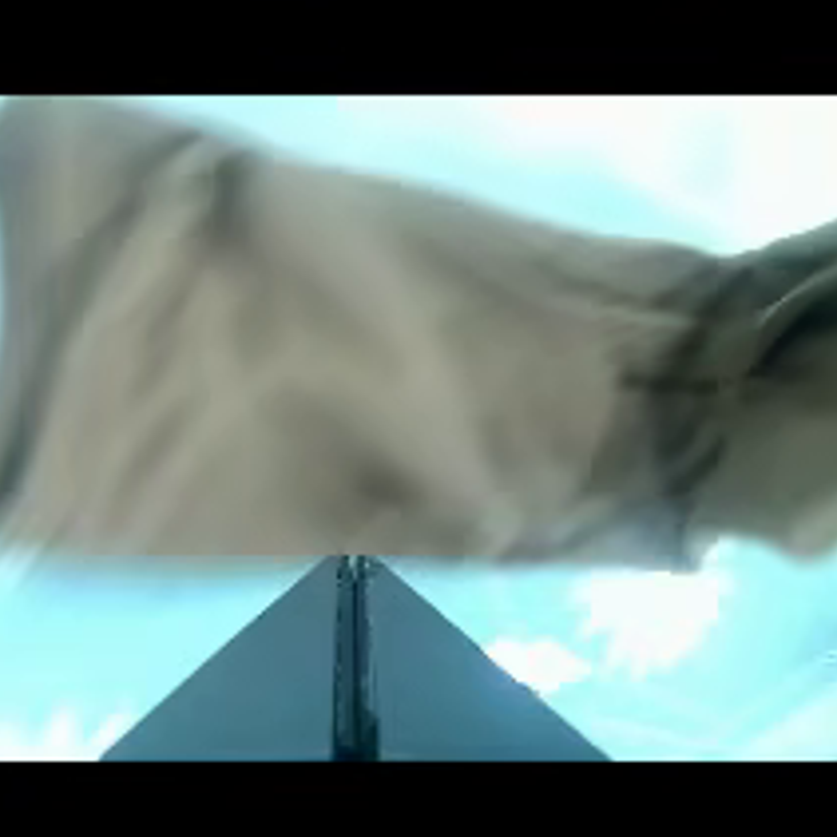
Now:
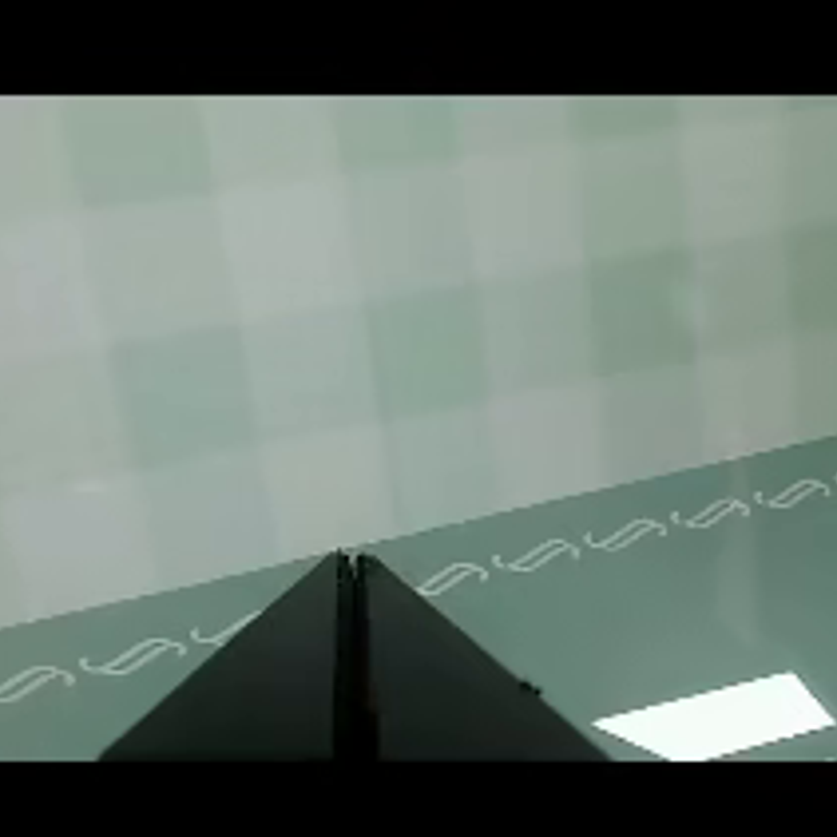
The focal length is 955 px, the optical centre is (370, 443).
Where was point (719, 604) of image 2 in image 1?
[433, 503]
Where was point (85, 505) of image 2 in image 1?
out of view
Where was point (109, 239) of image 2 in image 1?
out of view
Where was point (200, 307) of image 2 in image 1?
out of view
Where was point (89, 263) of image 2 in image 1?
out of view
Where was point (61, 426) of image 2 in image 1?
out of view
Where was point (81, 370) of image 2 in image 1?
out of view
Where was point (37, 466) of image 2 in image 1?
out of view
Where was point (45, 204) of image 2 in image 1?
out of view
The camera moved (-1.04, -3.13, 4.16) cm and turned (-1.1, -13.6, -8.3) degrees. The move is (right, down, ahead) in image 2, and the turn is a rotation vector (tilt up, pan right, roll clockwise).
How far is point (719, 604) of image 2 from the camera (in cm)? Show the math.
Same point in image 1: (433, 503)
Lens distortion: small
Corrected for the turn = (433, 503) rotated by (1.1, 13.6, 8.3) degrees = (659, 513)
Parallax in y = 513 - 604 = -91 px
Pixels from centre = 513 - 443 = 70 px
Depth = (focal length * move down - pixels from centre * move ahead) / parallax = (955 * (-3.13) - 70 * 4.16) / (-91) = (-2989.15 - 291.2) / (-91) = -3280.35 / (-91) = 36.0 cm
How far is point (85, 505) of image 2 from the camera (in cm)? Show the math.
Same point in image 1: out of view, so can't triangulate
Depth ≈ 28.8 cm
